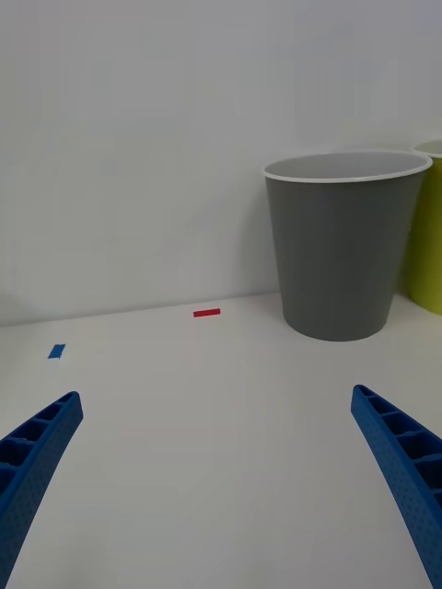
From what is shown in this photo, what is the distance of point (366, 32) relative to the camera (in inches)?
19.54

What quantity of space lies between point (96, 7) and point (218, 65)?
6.62 inches

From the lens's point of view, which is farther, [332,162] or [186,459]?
[332,162]

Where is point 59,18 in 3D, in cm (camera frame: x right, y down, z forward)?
(-20.4, -35.4, 45.8)

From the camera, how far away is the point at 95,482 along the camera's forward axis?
1.155ft

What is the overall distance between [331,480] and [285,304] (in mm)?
274

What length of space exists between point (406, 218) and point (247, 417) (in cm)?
30.0

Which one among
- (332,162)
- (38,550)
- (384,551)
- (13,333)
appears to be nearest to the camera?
(384,551)

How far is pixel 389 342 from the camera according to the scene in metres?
0.49

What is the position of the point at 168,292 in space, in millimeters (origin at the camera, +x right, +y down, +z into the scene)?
(-91, -8, 641)

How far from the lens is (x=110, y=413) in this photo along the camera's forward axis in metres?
0.43

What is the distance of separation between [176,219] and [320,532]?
457mm

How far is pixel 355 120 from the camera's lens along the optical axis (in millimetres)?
543

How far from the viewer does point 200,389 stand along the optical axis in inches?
17.82

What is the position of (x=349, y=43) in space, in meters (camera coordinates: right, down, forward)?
(0.181, -0.353, 0.500)

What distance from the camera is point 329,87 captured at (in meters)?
0.52

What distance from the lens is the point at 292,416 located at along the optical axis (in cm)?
39.9

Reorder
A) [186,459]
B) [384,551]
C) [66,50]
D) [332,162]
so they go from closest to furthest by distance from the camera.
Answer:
[384,551], [186,459], [66,50], [332,162]

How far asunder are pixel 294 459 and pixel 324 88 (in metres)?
0.50

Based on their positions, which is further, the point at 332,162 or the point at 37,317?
the point at 37,317

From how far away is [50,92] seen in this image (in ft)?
1.61

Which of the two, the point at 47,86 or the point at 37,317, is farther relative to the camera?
the point at 37,317

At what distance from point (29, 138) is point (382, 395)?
0.58 meters
